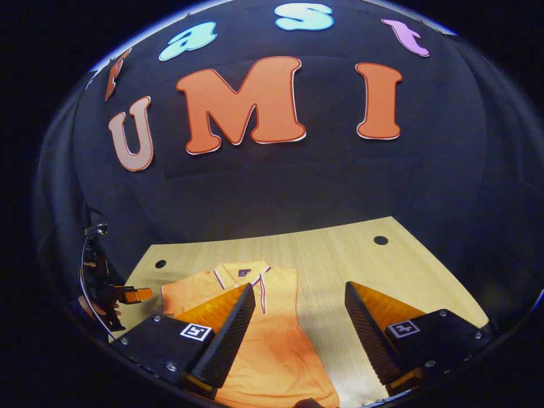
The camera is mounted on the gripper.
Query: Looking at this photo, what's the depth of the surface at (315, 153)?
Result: Roughly 51.0 centimeters from the viewpoint.
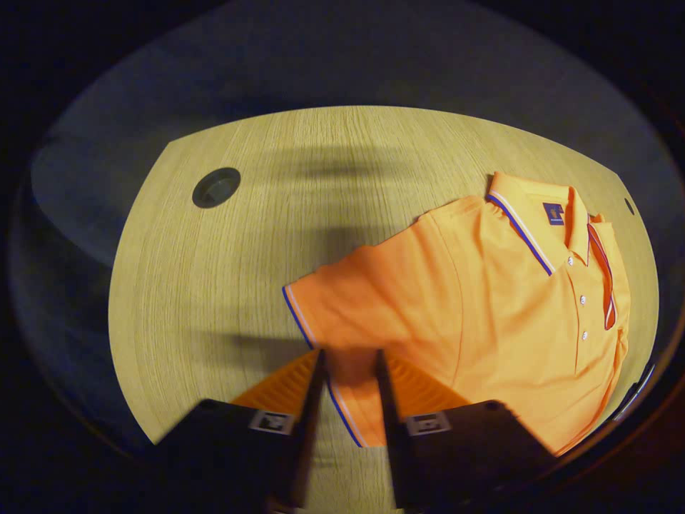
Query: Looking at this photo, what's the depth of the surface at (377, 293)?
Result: Roughly 16.5 centimeters from the viewpoint.
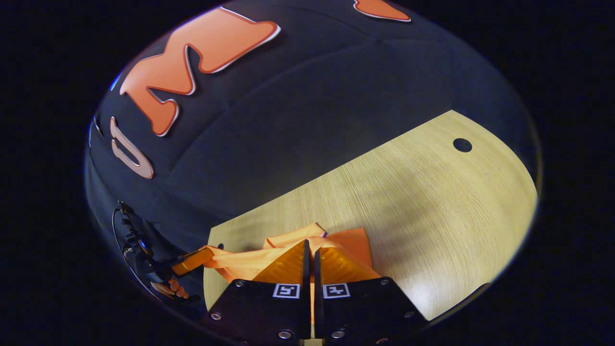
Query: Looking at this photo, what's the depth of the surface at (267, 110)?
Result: Roughly 24.5 centimeters from the viewpoint.
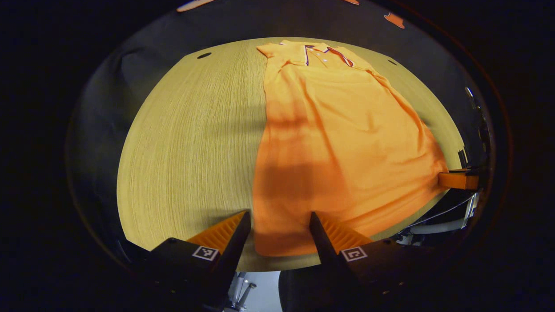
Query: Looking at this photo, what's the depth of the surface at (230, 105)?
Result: Roughly 20.6 centimeters from the viewpoint.
